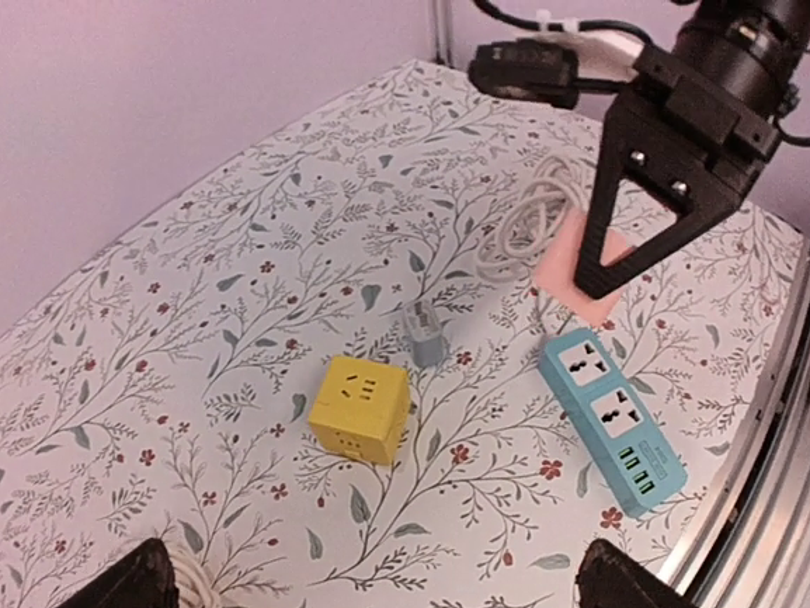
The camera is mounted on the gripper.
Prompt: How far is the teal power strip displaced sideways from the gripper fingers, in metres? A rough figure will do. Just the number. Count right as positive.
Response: 0.18

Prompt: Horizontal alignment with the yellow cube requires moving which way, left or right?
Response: left

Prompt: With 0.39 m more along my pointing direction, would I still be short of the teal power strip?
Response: no

